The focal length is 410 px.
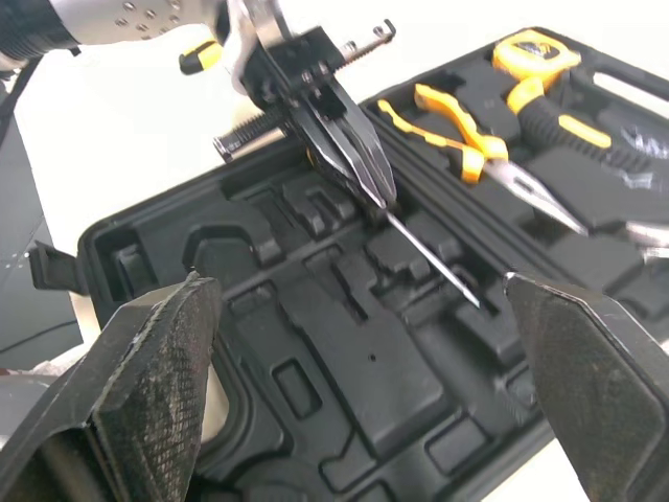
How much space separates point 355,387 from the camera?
0.598ft

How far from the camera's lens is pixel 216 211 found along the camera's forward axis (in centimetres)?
25.7

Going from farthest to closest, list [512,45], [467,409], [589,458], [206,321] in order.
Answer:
[512,45], [467,409], [206,321], [589,458]

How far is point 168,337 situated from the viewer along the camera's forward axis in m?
0.067

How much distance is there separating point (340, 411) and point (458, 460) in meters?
0.053

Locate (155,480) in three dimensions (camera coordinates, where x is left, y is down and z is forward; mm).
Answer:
(27, 35, 62)

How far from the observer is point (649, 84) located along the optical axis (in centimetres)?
28.3

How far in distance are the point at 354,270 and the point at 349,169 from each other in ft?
0.181

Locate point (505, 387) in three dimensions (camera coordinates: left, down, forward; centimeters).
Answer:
(-7.7, 6.0, 18.1)

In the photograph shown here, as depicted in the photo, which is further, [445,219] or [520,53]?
[520,53]

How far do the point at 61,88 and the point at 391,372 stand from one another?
1.440 ft

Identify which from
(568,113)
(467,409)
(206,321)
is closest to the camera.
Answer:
(206,321)

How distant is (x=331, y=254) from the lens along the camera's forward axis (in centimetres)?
23.6

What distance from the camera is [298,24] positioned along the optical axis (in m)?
0.219

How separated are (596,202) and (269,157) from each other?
0.654 feet

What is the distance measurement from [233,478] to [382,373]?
7.5 centimetres

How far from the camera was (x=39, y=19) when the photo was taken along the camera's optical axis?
8.40 inches

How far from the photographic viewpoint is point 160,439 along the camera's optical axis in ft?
0.208

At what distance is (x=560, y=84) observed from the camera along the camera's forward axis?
0.968ft

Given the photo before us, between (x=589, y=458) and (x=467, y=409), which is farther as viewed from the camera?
(x=467, y=409)

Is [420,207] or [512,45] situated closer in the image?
[420,207]

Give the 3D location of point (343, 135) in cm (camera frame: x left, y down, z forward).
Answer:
(-0.7, -6.4, 22.8)

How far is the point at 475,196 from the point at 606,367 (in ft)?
0.598
